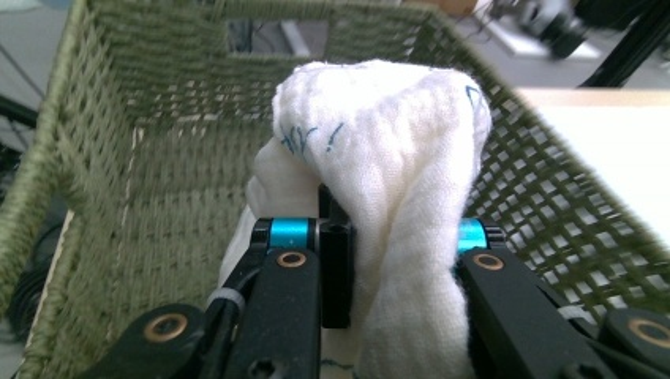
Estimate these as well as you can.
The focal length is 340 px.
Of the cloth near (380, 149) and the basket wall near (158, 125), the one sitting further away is the basket wall.
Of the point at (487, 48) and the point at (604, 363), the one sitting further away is the point at (487, 48).
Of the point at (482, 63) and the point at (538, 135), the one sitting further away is the point at (482, 63).
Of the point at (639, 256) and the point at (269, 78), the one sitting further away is the point at (269, 78).
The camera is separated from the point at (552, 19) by 2.132 m.
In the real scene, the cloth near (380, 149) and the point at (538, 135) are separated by 0.156 m, point to point.
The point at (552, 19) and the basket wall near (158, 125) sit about 2.582 m from each other.
